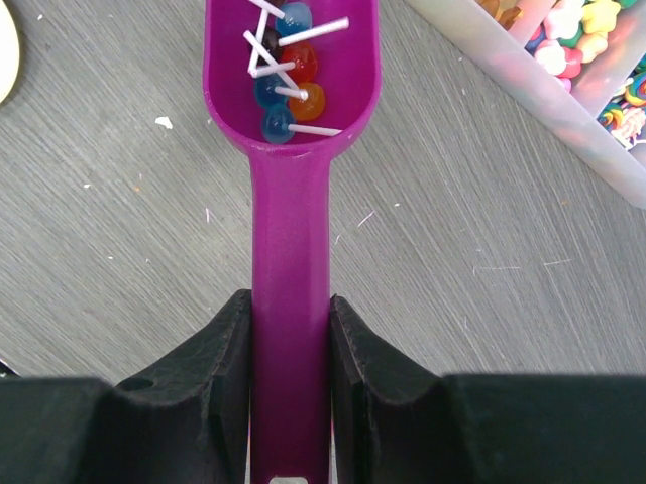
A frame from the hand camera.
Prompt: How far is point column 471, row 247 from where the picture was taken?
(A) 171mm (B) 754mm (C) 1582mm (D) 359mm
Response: D

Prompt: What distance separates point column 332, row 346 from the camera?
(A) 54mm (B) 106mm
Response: B

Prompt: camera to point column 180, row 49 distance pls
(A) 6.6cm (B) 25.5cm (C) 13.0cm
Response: B

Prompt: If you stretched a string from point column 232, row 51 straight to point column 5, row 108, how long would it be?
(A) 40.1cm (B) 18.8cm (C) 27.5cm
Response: B

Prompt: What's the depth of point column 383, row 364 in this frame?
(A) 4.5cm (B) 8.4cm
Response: B

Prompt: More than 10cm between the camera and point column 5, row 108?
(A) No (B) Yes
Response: B

